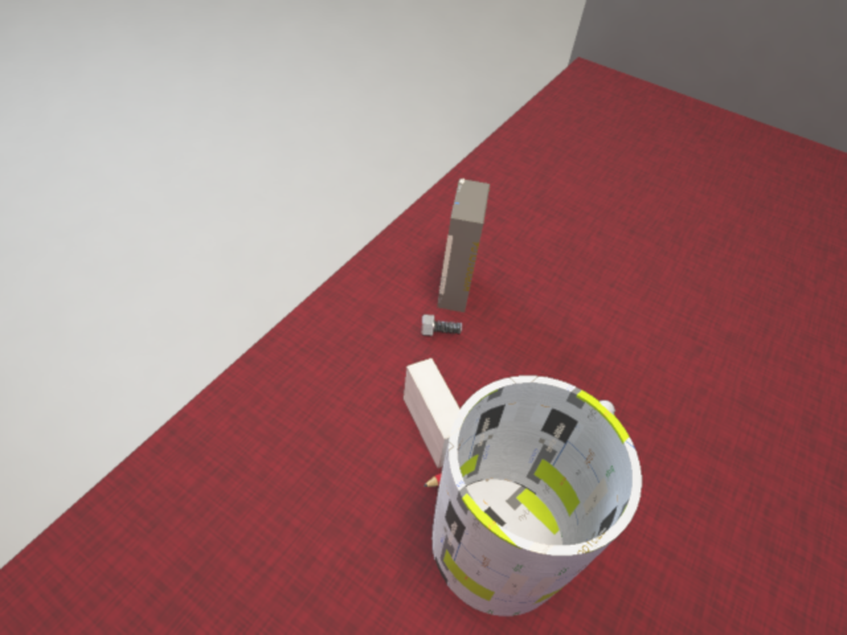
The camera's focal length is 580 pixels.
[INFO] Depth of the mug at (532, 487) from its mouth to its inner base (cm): 11.0cm
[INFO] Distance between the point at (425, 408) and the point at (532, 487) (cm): 8.6cm
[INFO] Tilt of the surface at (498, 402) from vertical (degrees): 0 deg
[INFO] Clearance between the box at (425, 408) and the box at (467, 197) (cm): 8.3cm
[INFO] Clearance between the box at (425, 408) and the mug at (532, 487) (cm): 1.6cm
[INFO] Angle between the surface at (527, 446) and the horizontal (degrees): 88 deg
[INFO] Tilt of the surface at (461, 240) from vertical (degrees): 0 deg
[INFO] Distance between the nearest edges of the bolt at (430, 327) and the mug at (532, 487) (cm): 11.9cm
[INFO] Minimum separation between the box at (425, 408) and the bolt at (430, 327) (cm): 4.8cm
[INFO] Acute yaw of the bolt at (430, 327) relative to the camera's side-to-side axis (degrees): 3 deg
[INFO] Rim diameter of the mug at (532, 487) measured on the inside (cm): 8.3cm
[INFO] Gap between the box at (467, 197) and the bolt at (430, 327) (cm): 1.8cm
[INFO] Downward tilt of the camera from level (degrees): 50 deg
